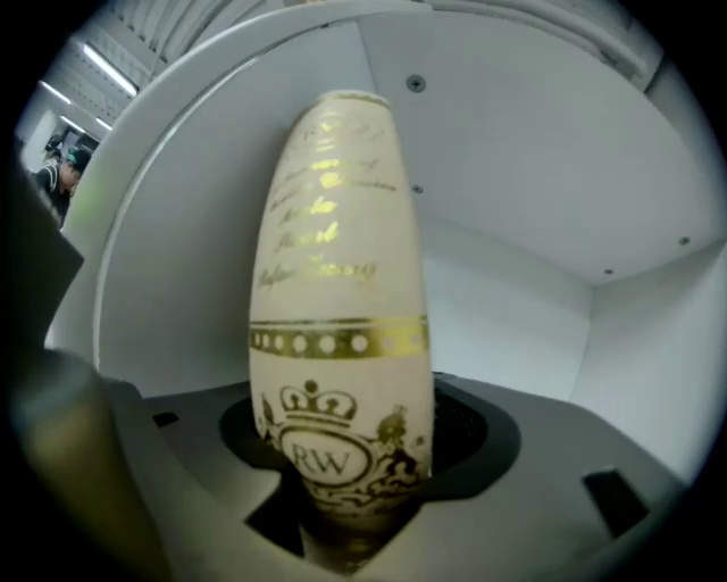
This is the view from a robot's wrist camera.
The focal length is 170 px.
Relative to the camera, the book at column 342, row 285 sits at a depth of 6 cm.
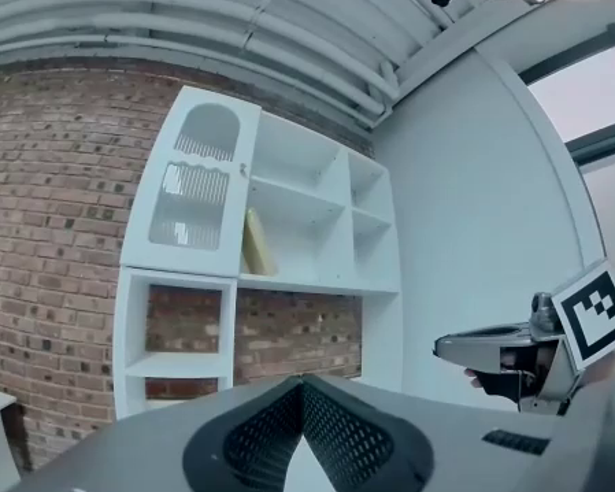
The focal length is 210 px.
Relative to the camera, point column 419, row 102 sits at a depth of 125 cm.
